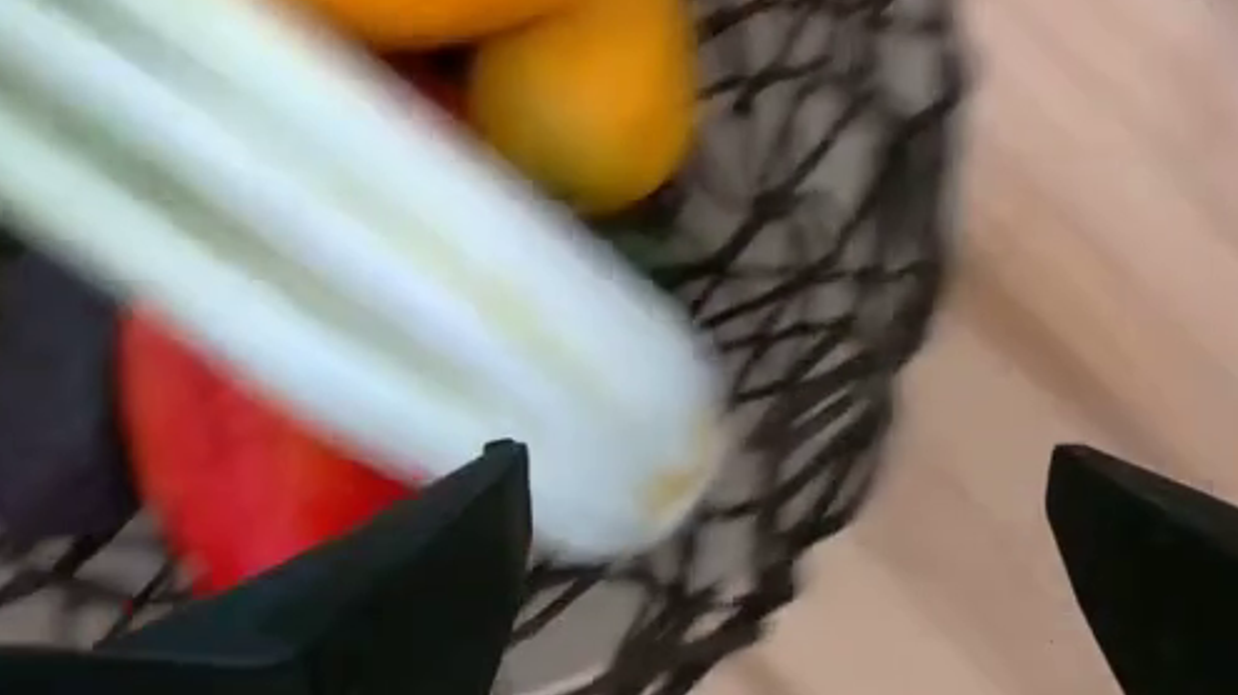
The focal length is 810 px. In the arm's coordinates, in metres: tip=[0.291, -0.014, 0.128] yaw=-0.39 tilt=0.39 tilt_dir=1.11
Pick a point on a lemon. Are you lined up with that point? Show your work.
Lemon: at (588, 103)
Going straight down, the gripper lands at: (749, 413)
Error right in the picture ≈ -0.039 m
Error up in the picture ≈ 0.071 m
Picture right, in the arm's axes = (cos(yaw), sin(yaw)) = (cos(-0.39), sin(-0.39)) = (0.925, -0.380)
Picture up, in the arm's axes = (-sin(yaw), cos(yaw)) = (0.380, 0.925)
Move = error right × picture right + error up × picture up = -0.039 × (0.925, -0.380) + 0.071 × (0.380, 0.925) = (-0.009, 0.080) m
Target = tip + move = (0.291, -0.014) + (-0.009, 0.080) = (0.282, 0.066) m
Length of the move = √((-0.009)² + 0.080²) = 0.081 m
Lined up (within 0.02 m)? 0.081 ≥ 0.02, so no
